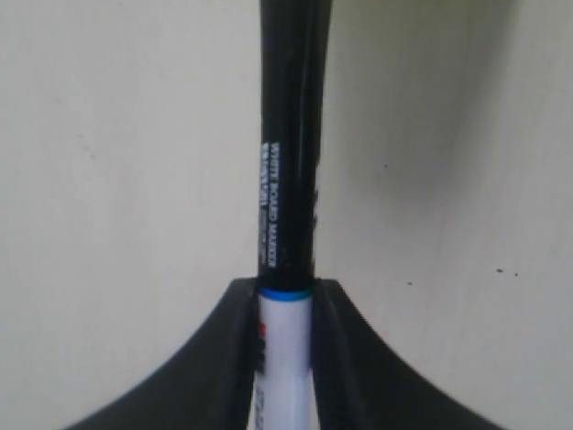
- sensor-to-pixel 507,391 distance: 20.2 cm
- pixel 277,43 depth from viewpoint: 9.2 cm
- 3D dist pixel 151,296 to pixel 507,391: 17.4 cm
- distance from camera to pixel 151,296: 24.1 cm
